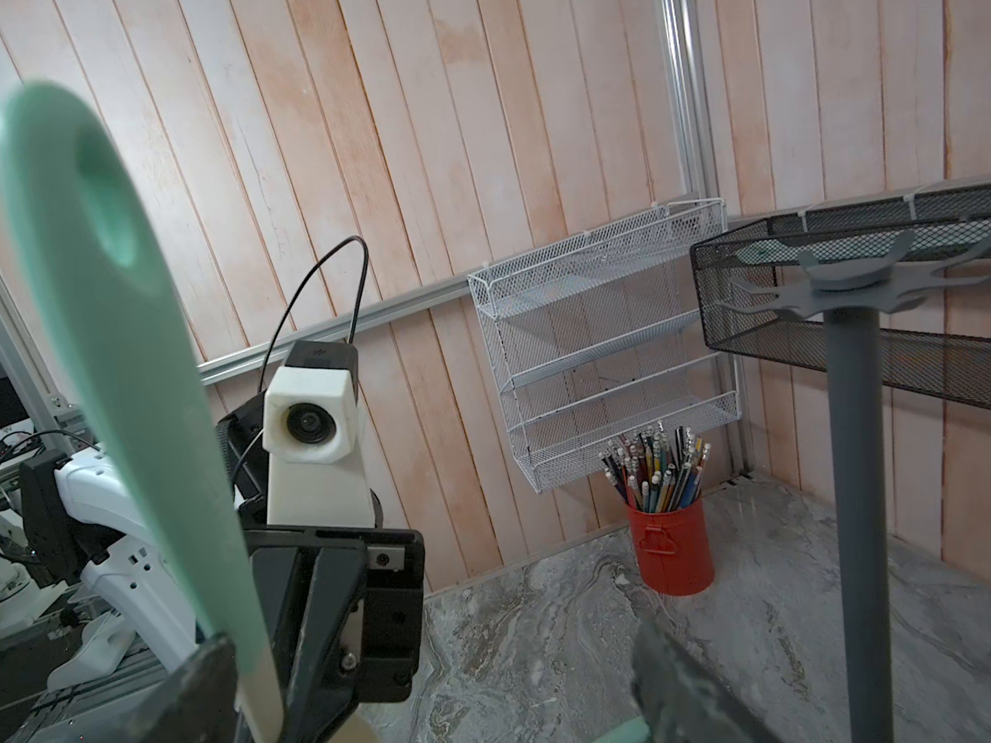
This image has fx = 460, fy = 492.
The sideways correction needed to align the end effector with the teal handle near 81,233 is 4.5 centimetres left.
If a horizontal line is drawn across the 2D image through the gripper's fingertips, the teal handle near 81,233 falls above it.
